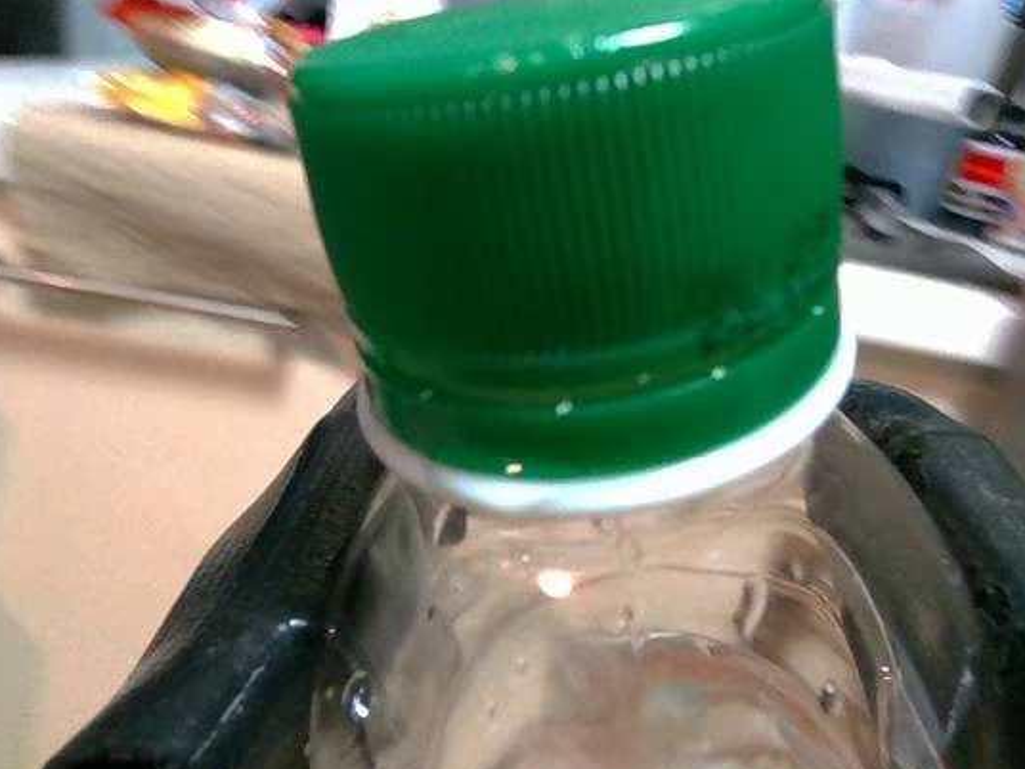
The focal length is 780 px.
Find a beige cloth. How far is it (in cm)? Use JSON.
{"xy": [130, 201], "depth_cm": 42.6}
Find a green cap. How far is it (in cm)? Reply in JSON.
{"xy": [576, 186], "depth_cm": 6.7}
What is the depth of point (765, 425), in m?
0.065
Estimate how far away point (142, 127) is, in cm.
44.0
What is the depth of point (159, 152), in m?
0.429
